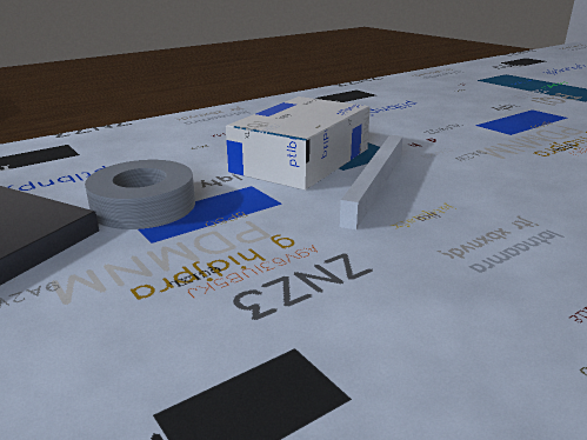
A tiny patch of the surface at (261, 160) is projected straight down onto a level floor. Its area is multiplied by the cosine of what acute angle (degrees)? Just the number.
90
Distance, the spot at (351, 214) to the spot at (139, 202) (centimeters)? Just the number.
11.8
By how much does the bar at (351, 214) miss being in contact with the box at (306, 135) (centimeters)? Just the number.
1.9
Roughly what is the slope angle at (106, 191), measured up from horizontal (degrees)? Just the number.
2
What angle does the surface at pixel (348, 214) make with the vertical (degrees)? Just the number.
0
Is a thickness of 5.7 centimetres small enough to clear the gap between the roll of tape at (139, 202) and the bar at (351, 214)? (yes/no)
yes
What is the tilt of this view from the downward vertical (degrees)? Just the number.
64
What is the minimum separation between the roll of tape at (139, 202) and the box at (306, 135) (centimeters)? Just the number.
4.1
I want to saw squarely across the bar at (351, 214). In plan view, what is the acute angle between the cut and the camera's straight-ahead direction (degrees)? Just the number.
69
